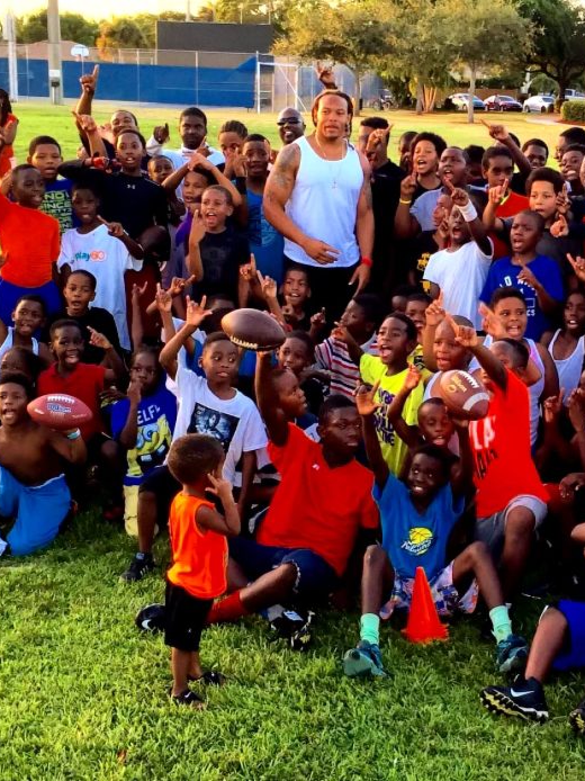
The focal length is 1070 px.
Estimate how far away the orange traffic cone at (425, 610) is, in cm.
486.3
